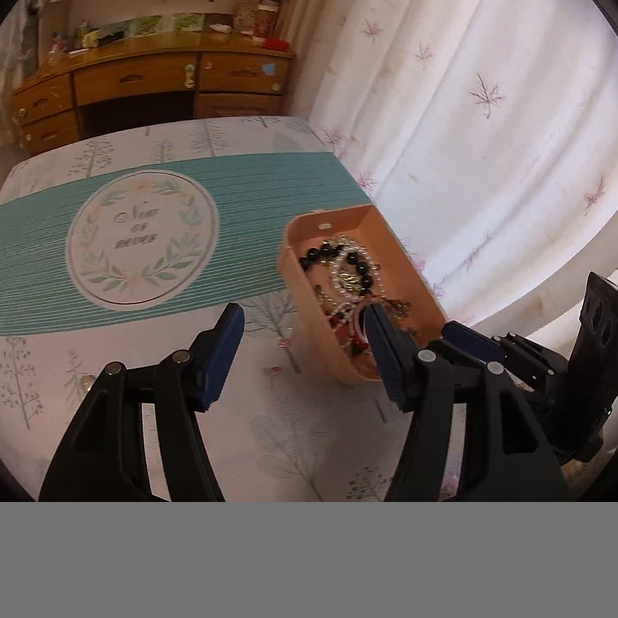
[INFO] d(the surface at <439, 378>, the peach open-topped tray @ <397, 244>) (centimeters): 24.7
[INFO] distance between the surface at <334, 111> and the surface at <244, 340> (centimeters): 72.7
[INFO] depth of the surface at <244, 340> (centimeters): 23.2
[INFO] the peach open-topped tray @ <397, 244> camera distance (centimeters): 29.6
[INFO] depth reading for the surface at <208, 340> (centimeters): 8.7
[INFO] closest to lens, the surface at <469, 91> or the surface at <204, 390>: surface at <204, 390>
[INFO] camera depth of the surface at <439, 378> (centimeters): 6.4
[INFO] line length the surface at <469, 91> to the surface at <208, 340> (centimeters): 47.6
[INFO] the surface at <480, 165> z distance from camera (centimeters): 33.0
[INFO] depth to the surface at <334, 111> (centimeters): 70.3
